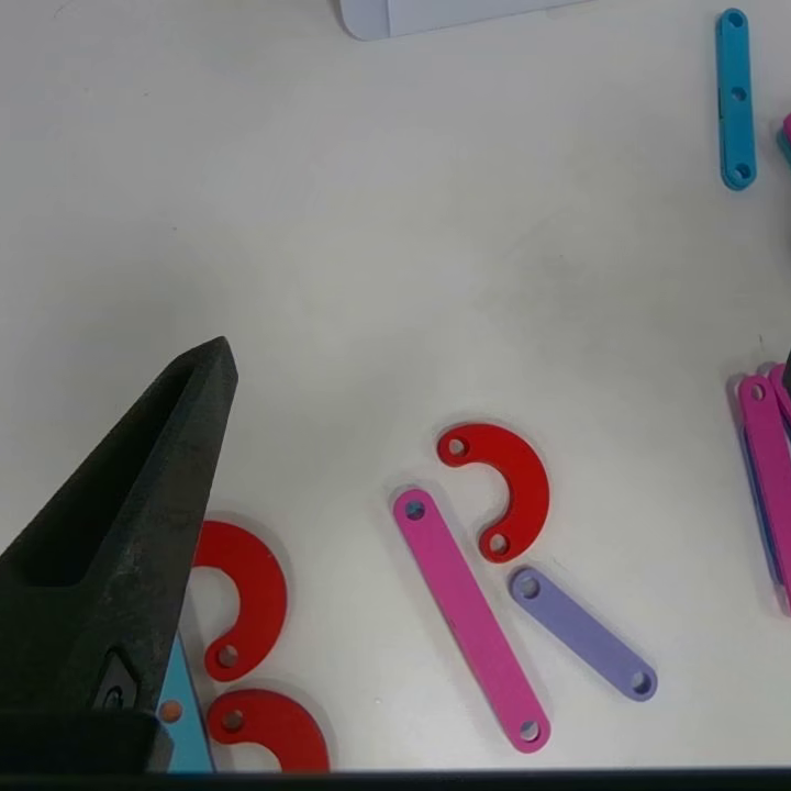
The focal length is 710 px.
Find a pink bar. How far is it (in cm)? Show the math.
Pixel: (464, 608)
Endpoints: (404, 493), (537, 749)
Span in the image = sqrt((537 - 404)^2 + (749 - 493)^2) = 288 px
Physical span ≈ 13.1 cm
Depth = focal length * physical span / span in the image = 710 * 13.1 / 288 = 32.3 cm
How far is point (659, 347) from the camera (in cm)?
38.3
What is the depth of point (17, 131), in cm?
34.9
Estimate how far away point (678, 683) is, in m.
0.35
